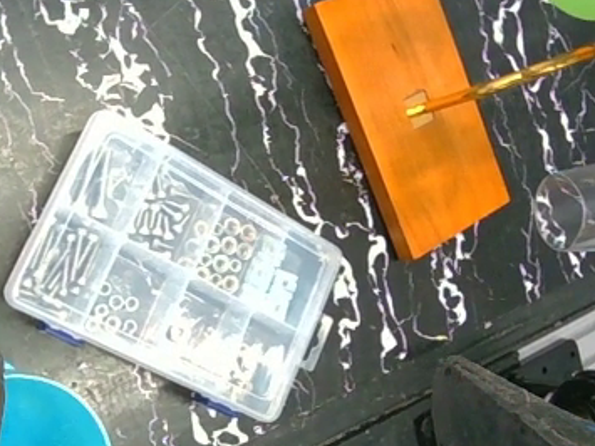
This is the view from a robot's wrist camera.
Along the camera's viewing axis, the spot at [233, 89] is 539 mm out.
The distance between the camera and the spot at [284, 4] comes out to 567 mm.
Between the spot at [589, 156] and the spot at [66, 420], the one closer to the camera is the spot at [66, 420].
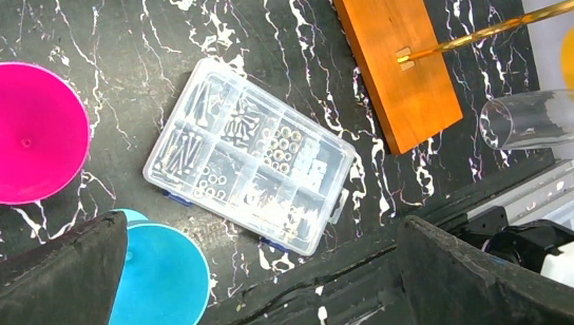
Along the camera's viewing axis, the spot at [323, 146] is 505 mm out.
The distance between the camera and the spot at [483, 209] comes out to 677 mm.
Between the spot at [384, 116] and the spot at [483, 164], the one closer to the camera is the spot at [384, 116].
